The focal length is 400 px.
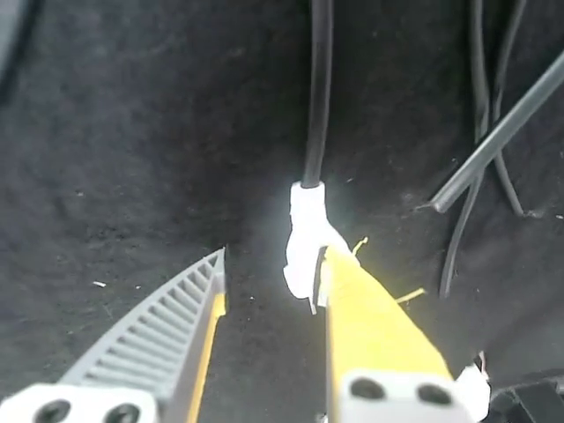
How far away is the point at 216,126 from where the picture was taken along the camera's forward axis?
0.316 ft

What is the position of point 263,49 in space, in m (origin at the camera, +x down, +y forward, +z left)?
(-0.034, 0.087, 0.002)

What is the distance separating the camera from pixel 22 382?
0.485 ft

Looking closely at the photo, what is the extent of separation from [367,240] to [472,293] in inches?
2.59

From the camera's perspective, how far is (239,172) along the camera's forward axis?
0.11 metres

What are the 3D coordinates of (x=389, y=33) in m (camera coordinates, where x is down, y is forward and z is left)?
(-0.038, 0.089, -0.026)

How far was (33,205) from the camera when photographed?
0.10m

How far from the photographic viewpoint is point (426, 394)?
0.247 feet

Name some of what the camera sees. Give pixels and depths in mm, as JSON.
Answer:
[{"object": "small white two-prong plug", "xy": [307, 221], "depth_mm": 120}]

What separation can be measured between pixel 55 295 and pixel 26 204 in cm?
3.6

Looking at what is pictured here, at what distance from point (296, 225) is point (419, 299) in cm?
7.3

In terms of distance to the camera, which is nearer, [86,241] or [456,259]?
[86,241]

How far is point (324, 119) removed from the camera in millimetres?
99

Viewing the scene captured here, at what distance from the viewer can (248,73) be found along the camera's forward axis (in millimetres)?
89

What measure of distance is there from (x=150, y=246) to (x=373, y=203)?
0.222 feet

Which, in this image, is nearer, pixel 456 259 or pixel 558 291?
pixel 456 259

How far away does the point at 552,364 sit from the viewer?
0.778 feet

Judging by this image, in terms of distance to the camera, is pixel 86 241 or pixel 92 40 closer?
pixel 92 40
